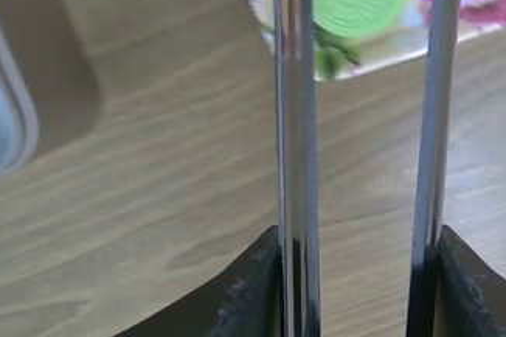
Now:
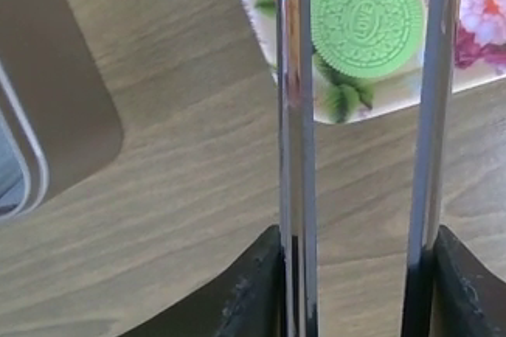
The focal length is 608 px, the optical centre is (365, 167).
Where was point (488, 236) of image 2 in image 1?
[468, 192]
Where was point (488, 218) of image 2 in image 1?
[468, 173]
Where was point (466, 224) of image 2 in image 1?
[445, 182]
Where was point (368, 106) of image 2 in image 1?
[356, 63]
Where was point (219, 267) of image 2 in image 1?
[199, 238]
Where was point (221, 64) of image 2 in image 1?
[207, 29]
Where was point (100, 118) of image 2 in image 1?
[81, 83]
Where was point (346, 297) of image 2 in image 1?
[329, 261]
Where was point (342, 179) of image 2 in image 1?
[326, 141]
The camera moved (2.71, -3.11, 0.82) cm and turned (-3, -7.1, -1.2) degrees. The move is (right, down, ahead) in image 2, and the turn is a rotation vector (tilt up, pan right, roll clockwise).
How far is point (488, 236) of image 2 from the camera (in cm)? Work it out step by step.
Same point in image 1: (468, 192)
Lens distortion: small
Without the rotation = (468, 192) rotated by (3, 7.1, 1.2) degrees = (547, 163)
Parallax in y = 163 - 236 = -73 px
Pixels from centre = 163 - 167 = -4 px
Depth = (focal length × move down - pixels from centre × move ahead) / parallax = (608 × (-3.11) - (-4) × 0.82) / (-73) = (-1890.88 - (-3.28)) / (-73) = -1887.6 / (-73) = 25.9 cm
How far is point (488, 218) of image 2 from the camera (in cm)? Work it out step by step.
Same point in image 1: (468, 173)
Lens distortion: small
Without the rotation = (468, 173) rotated by (3, 7.1, 1.2) degrees = (548, 144)
Parallax in y = 144 - 218 = -74 px
Pixels from centre = 144 - 167 = -23 px
Depth = (focal length × move down - pixels from centre × move ahead) / parallax = (608 × (-3.11) - (-23) × 0.82) / (-74) = (-1890.88 - (-18.86)) / (-74) = -1872.02 / (-74) = 25.3 cm
